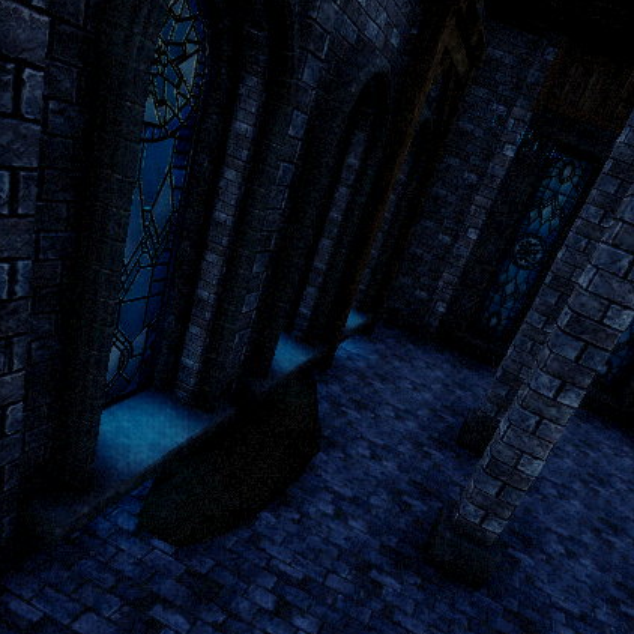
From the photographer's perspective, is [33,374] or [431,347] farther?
[431,347]

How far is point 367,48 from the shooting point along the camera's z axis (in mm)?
6134

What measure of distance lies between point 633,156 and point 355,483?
5636 mm

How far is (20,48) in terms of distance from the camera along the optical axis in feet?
8.48

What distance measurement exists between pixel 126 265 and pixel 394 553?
13.1ft

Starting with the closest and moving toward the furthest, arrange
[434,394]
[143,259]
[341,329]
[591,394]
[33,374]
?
[33,374], [143,259], [341,329], [434,394], [591,394]

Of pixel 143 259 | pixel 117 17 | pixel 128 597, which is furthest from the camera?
pixel 143 259

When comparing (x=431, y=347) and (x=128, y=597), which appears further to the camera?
(x=431, y=347)

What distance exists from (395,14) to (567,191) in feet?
22.3

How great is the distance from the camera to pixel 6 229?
111 inches

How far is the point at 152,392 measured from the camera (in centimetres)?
544

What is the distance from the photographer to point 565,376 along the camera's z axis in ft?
13.7

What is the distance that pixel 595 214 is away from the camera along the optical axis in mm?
6489

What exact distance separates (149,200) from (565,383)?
4.02m

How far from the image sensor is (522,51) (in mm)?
10728

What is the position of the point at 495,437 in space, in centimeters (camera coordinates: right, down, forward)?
(188, 128, 475)

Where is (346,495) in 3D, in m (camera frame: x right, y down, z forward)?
(0.38, 2.25, 5.77)

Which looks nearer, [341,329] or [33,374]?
[33,374]

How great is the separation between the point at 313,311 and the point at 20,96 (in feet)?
18.5

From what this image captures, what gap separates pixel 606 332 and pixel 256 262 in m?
3.61

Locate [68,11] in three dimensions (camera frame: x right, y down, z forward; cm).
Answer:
(-121, -149, 280)

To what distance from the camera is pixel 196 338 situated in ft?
17.0

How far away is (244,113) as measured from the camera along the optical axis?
451 centimetres
